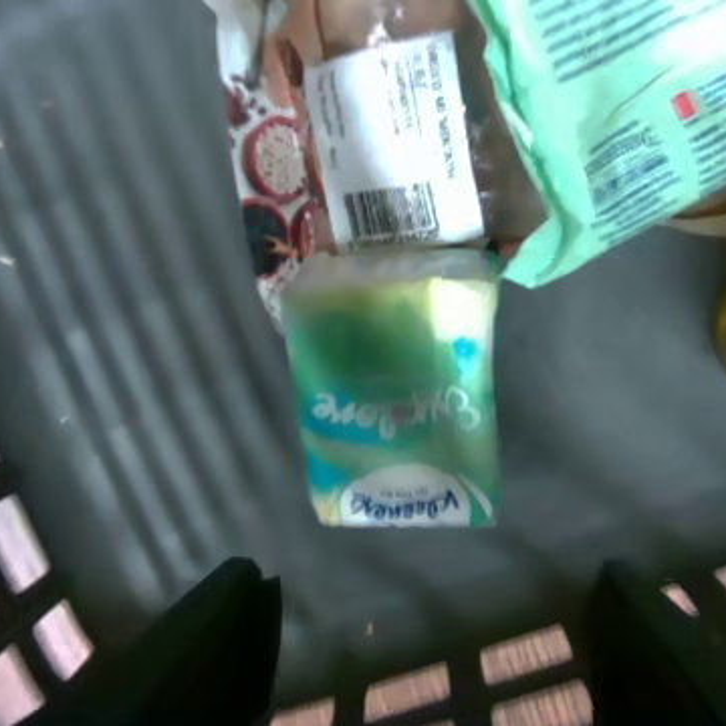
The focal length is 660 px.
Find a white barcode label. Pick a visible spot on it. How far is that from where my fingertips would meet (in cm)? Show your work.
Where the fingertips would meet: at (404, 596), depth ≈ 9.5 cm
White barcode label: at (394, 150), depth ≈ 15.5 cm
Ahead = object depth - fingertip depth = 15.5 - 9.5 = 6.0 cm
Right of the fingertips ≈ -0.3 cm
Down from the fingertips ≈ -8.4 cm
Distance = sqrt(ahead^2 + right^2 + down^2) = sqrt(6.0^2 + (-0.3)^2 + (-8.4)^2) = 10.3 cm
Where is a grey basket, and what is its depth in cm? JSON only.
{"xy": [5, 303], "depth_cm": 19.7}
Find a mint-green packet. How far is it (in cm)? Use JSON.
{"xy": [674, 111], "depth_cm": 13.7}
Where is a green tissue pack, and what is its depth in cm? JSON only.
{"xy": [394, 394], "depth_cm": 15.8}
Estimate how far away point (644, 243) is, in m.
0.191
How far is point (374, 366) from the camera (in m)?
0.156
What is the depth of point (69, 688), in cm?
18.6
